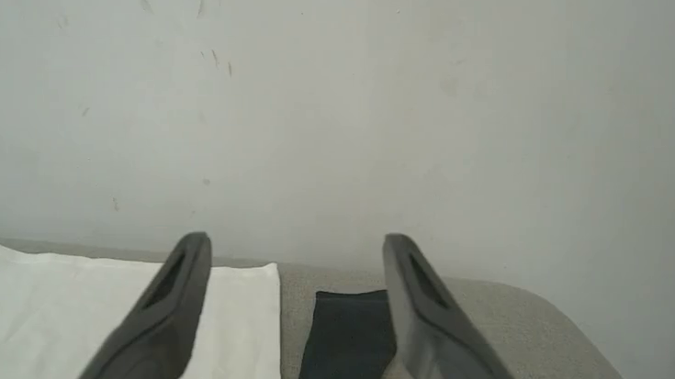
how far away is the spot at (x=335, y=378) from the camera in this shot
Give it in cm.
33.4 centimeters
Camera-to-spot at (x=286, y=203) range (cm)?
60.8 centimeters
Does the spot at (x=669, y=308) appear closer to the camera than the spot at (x=456, y=19) in this picture?
Nope
i need the depth for the spot at (x=151, y=214)
Give it in cm.
60.1 centimeters
distance camera the spot at (x=98, y=194)
Give it in cm.
58.1 centimeters
Tell me how far into the scene the spot at (x=49, y=122) sits, measured from the camera. Give it in cm.
53.5 centimeters
